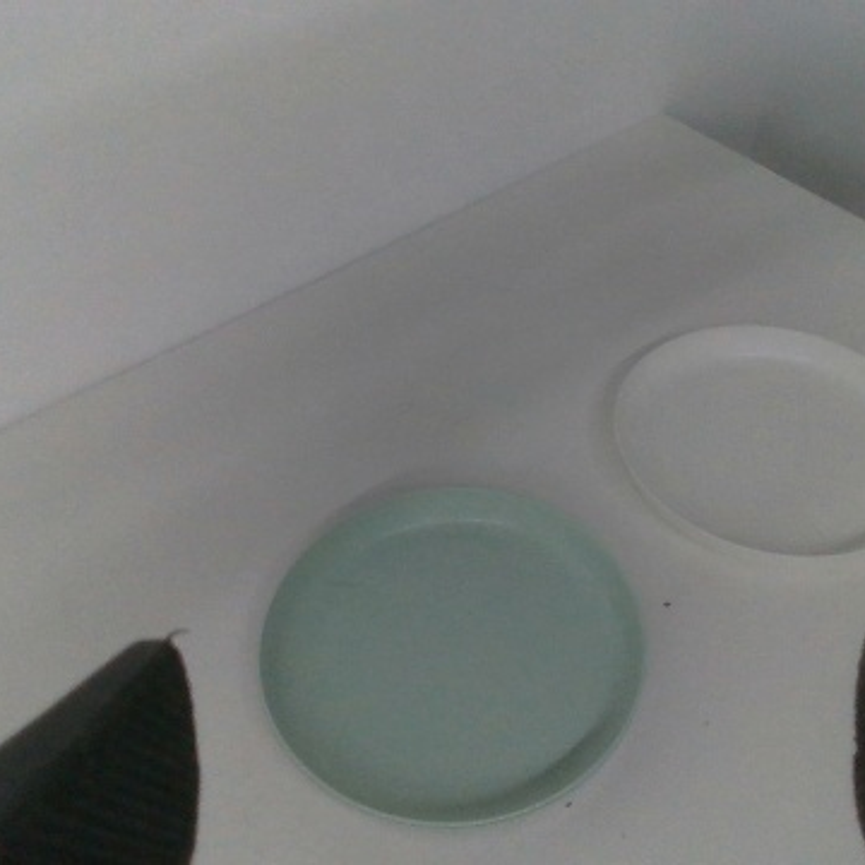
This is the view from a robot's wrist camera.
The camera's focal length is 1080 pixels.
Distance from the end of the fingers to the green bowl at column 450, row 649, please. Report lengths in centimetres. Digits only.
43.3

